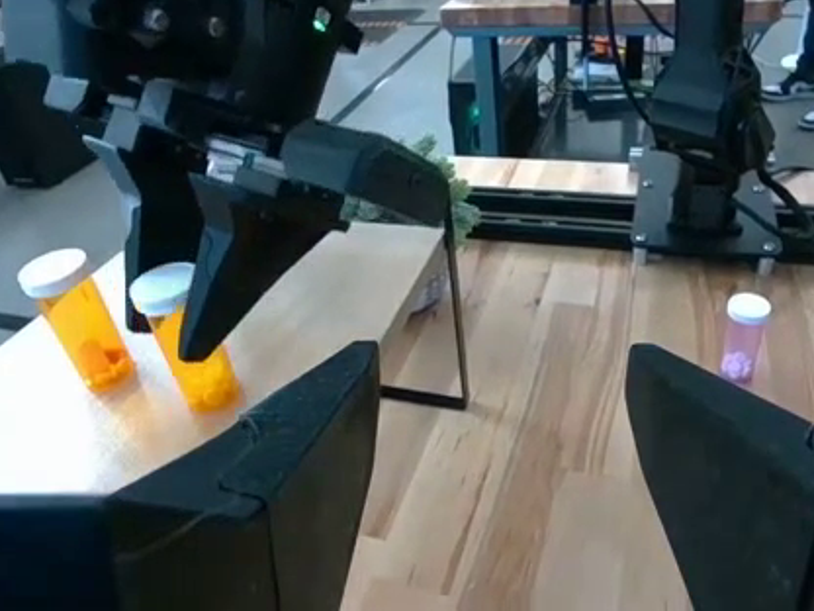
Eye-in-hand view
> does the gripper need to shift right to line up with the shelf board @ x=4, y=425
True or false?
False
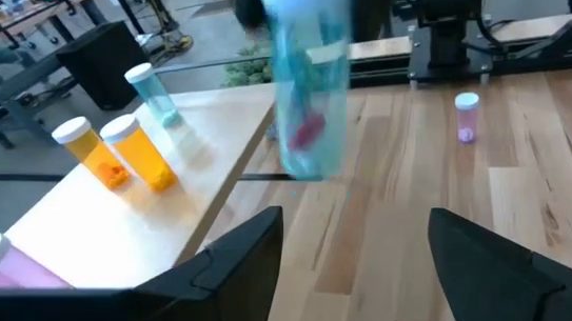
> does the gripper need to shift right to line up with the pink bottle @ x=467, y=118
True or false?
True
